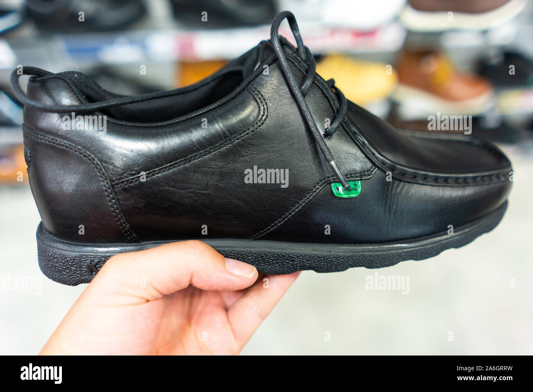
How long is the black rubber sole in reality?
My estimate is 29.4 cm.
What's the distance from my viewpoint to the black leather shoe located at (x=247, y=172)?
Approximately 21.2 cm.
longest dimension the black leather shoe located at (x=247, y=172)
About 28.6 cm, I think.
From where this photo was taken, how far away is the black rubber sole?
23.2 cm, roughly.
